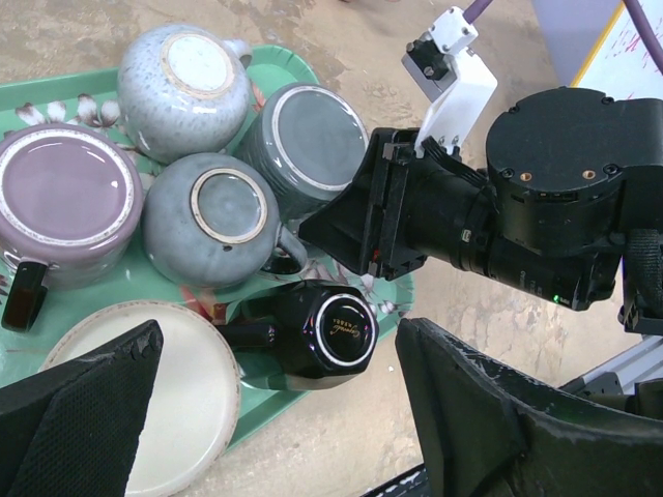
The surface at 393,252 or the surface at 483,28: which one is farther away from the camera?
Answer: The surface at 483,28
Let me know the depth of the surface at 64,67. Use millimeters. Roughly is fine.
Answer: Approx. 344 millimeters
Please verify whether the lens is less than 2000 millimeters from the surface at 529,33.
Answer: Yes
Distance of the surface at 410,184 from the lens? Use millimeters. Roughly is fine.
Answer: Approx. 276 millimeters
